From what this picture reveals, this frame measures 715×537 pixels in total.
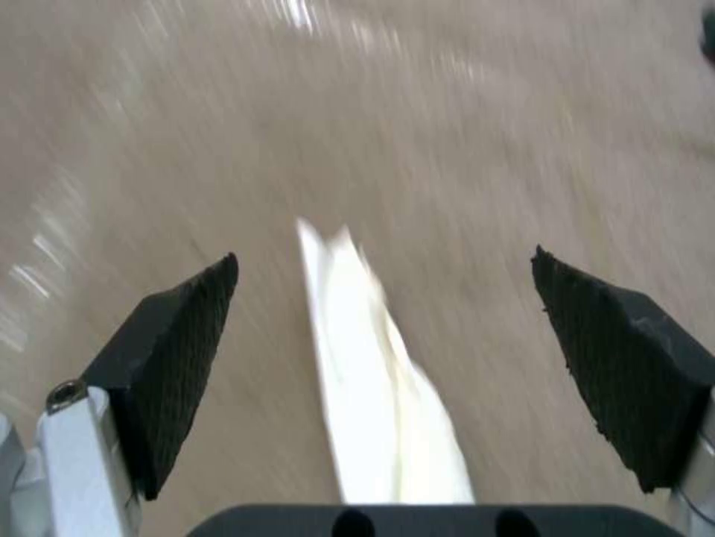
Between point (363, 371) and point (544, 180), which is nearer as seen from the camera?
point (363, 371)

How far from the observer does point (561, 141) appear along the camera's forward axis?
0.592 m

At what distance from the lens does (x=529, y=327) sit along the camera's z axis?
0.426 m

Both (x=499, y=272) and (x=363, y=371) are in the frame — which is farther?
(x=499, y=272)

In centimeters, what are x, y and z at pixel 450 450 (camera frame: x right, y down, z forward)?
(8.1, 11.5, 31.2)

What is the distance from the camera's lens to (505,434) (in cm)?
36.5

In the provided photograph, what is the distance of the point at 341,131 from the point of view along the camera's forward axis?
469 mm

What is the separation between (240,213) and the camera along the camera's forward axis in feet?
1.256

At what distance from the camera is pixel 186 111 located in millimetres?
416

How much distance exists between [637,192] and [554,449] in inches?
15.99

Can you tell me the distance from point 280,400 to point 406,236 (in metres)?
0.203

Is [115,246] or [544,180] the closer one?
[115,246]

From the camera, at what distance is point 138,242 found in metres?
0.342

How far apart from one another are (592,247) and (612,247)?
1.56 inches

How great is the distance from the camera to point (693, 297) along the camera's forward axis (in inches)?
20.60

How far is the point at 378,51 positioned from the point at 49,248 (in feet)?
1.475

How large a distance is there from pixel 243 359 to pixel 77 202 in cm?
19.3

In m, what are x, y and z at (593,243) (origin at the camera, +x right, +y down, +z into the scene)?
(0.335, -0.028, 0.514)

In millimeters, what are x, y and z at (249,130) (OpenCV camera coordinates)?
(-125, -122, 430)

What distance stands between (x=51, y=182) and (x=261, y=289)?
207 millimetres

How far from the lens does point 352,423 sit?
313 mm
